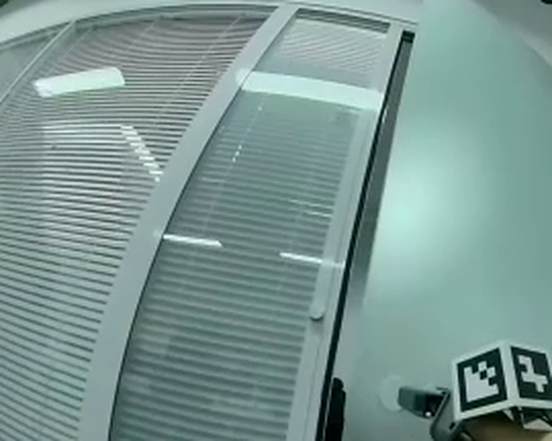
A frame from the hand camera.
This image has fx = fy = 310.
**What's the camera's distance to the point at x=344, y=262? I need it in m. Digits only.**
0.644

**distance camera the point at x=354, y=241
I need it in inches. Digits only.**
26.3

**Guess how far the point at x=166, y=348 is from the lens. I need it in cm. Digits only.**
66.5

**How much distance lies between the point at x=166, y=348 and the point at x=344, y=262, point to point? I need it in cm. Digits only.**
42.3

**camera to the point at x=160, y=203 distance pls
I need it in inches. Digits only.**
32.9

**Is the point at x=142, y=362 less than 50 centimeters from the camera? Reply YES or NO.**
NO

